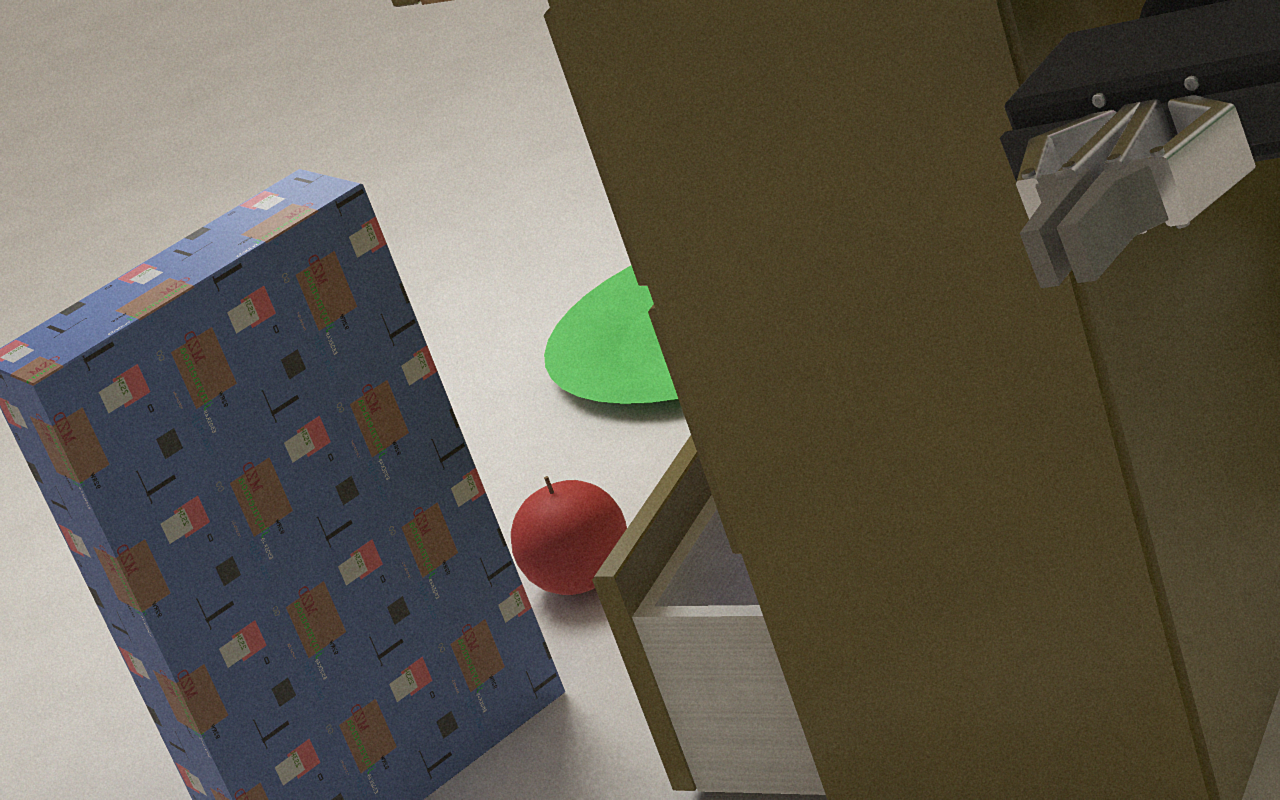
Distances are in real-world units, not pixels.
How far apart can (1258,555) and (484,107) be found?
1.100m

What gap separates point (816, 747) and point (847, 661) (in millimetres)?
57

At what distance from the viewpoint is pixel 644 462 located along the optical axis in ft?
5.137

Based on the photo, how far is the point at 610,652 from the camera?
1400 millimetres

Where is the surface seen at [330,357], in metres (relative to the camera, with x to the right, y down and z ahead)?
(-0.146, -0.020, 1.251)

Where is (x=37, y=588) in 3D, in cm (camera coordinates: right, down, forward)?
(-37.8, 11.8, 166.9)

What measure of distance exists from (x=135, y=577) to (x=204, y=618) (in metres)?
0.043

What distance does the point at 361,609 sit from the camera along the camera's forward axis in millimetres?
1289

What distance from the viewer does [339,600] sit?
4.200 feet

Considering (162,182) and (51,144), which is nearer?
(162,182)

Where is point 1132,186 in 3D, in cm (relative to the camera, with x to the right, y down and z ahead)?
(15.4, -6.7, 83.2)

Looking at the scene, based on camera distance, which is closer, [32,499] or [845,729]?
[845,729]

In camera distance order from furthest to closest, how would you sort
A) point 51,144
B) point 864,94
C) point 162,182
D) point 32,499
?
point 51,144
point 162,182
point 32,499
point 864,94

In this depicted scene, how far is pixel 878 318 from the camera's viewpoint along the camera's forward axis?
104.6 cm

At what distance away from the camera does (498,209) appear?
6.453ft

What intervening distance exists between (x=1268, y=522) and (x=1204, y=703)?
127mm

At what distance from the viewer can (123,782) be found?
1439 millimetres

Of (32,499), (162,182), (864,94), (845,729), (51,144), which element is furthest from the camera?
(51,144)

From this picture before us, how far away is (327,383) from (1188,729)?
0.429 meters

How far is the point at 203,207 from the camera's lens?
2163 mm

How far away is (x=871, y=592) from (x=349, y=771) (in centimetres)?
31.5

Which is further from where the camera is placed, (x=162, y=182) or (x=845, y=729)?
(x=162, y=182)

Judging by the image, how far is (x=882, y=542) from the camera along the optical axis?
1.109 m
